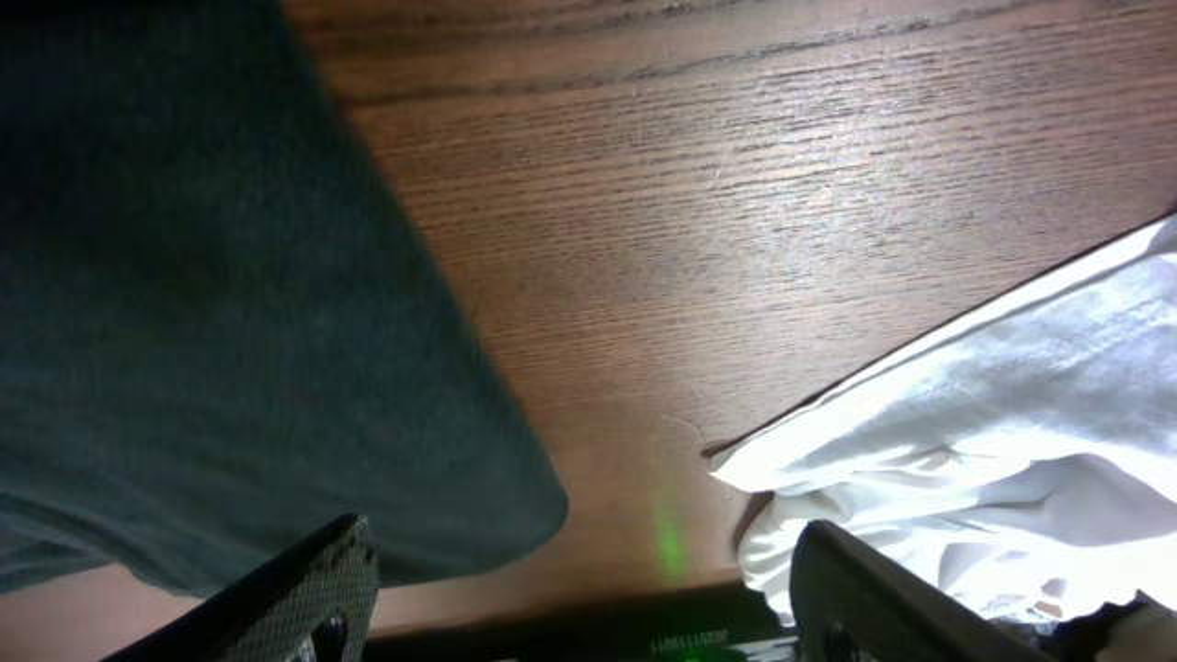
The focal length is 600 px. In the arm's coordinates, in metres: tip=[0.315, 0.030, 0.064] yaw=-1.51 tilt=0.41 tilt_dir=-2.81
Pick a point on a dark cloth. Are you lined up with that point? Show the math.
Dark cloth: pixel (251, 388)
Where the gripper would land: (551, 251)
Gap right in the picture ≈ -0.088 m
Gap up in the picture ≈ -0.043 m
Picture right, in the arm's axes = (cos(yaw), sin(yaw)) = (cos(-1.51), sin(-1.51)) = (0.061, -0.998)
Picture up, in the arm's axes = (-sin(yaw), cos(yaw)) = (0.998, 0.061)
Move = gap right · picture right + gap up · picture up = -0.088 · (0.061, -0.998) + (-0.043) · (0.998, 0.061) = (-0.048, 0.085) m
Goal = tip + move = (0.315, 0.030) + (-0.048, 0.085) = (0.267, 0.115) m
Distance to move = √((-0.048)² + 0.085²) = 0.098 m
Lined up (within 0.02 m)? 0.098 ≥ 0.02, so no
